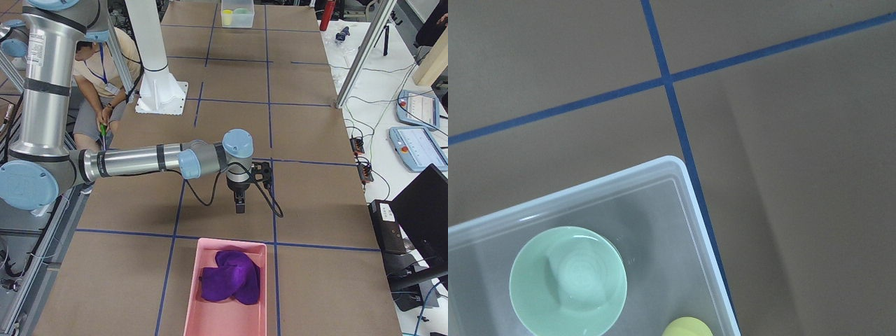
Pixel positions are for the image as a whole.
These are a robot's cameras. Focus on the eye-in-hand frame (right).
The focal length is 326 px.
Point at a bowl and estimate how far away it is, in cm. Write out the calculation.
Pixel: (568, 280)
Endpoints: (509, 280), (626, 280)
Apparent size = 626 - 509 = 117 px
True size ~ 12.3 cm
Distance from the camera = focal length * true size / apparent size = 326 * 12.3 / 117 = 34.3 cm
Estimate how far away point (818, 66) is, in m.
0.370
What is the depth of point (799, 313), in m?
0.358
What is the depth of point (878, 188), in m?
0.360
